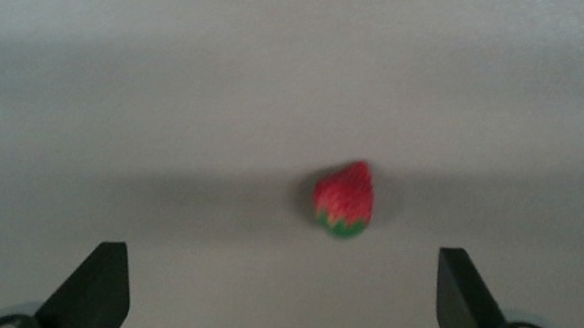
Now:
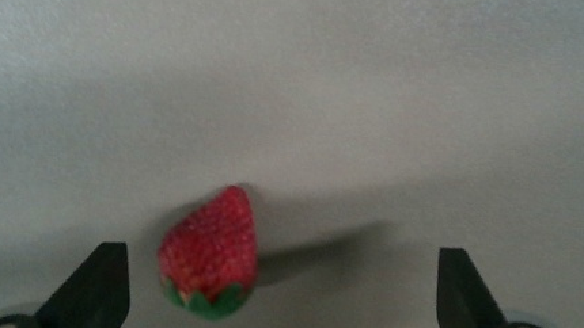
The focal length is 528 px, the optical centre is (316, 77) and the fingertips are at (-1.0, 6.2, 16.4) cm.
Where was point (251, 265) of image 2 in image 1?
[370, 211]
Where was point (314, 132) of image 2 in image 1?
[416, 135]
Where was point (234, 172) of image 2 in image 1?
[360, 152]
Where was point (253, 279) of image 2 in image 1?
[368, 220]
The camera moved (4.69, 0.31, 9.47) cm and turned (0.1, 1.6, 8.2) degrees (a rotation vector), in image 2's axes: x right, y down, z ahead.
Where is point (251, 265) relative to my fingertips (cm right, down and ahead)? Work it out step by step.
Same point in image 1: (370, 211)
Lens distortion: small
Corrected for the turn = (370, 211) rotated by (-0.1, -1.6, -8.2) degrees = (374, 204)
Disparity in x = 374 - 251 = 123 px
Pixels from centre = 374 - 316 = 58 px
Depth = (focal length × move right - pixels from centre × move ahead) / disparity = (528 × 4.69 - 58 × 9.47) / 123 = (2476.32 - 549.26) / 123 = 1927.06 / 123 = 15.7 cm
Right of the camera = (x - centre x) × depth / focal length = (251 - 316) × 15.7 / 528 = -1.9 cm
Down from the camera = (y - centre y) × depth / focal length = (265 - 77) × 15.7 / 528 = 5.6 cm
Offset = (right, down, depth) - fingertips = (-1.9, 5.6, 15.7) - (-1.0, 6.2, 16.4) = (-0.9, -0.6, -0.7) cm
Between the fingers? yes
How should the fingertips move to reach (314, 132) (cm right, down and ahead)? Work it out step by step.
Same point in image 1: (416, 135)
Lens distortion: small
Corrected for the turn = (416, 135) rotated by (-0.1, -1.6, -8.2) degrees = (408, 122)
Disparity in x = 408 - 314 = 94 px
Pixels from centre = 408 - 316 = 92 px
Depth = (focal length × move right - pixels from centre × move ahead) / disparity = (528 × 4.69 - 92 × 9.47) / 94 = (2476.32 - 871.24) / 94 = 1605.08 / 94 = 17.1 cm
Right of the camera = (x - centre x) × depth / focal length = (314 - 316) × 17.1 / 528 = -0.1 cm
Down from the camera = (y - centre y) × depth / focal length = (132 - 77) × 17.1 / 528 = 1.8 cm
Offset = (right, down, depth) - fingertips = (-0.1, 1.8, 17.1) - (-1.0, 6.2, 16.4) = (0.9, -4.4, 0.7) cm
Between the fingers? no
